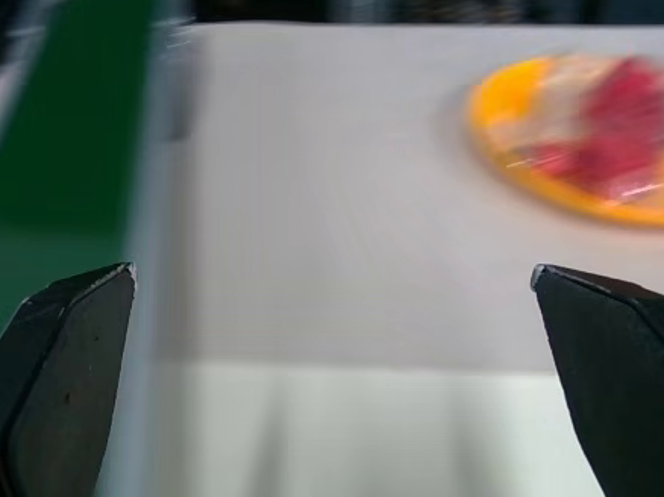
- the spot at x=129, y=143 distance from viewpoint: 27.1 cm
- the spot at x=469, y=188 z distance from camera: 36.6 cm
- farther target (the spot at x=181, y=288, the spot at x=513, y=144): The spot at x=513, y=144
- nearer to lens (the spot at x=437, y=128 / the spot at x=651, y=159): The spot at x=651, y=159
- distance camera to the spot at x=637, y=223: 34.1 cm
